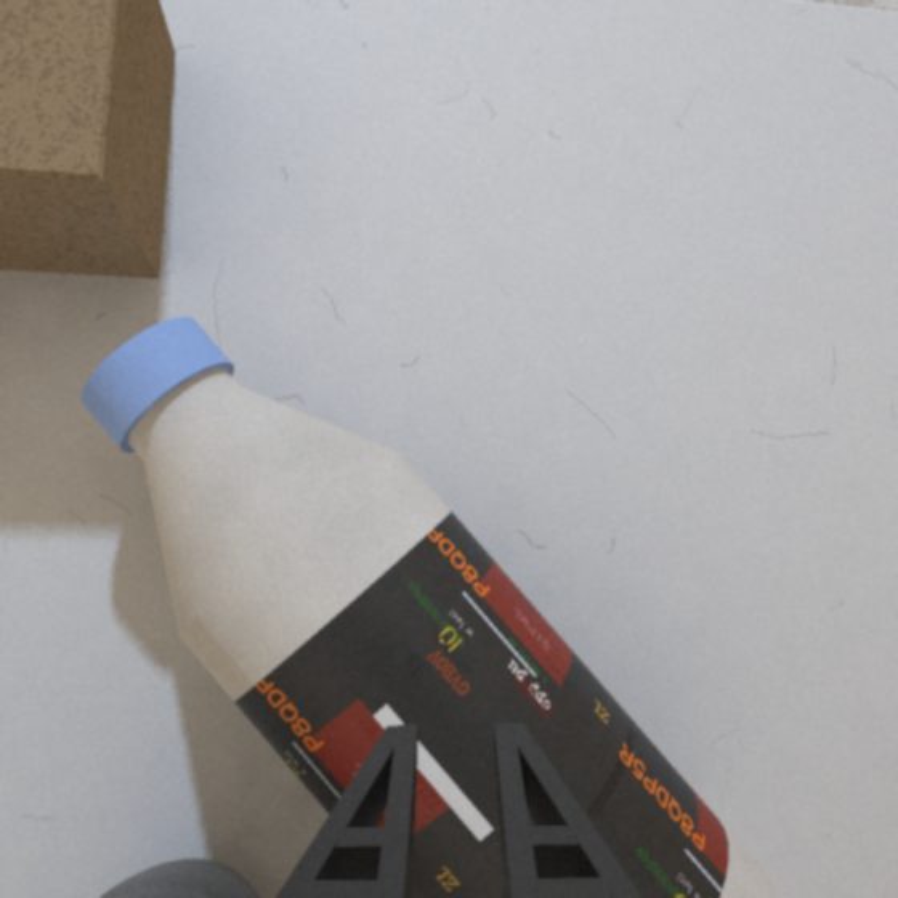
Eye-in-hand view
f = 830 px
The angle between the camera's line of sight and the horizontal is 78°.
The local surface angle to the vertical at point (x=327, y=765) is 44°.
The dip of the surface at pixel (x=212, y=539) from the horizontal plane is 36°.
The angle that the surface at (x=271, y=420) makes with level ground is 47°.
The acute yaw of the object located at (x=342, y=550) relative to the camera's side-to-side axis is 49°.
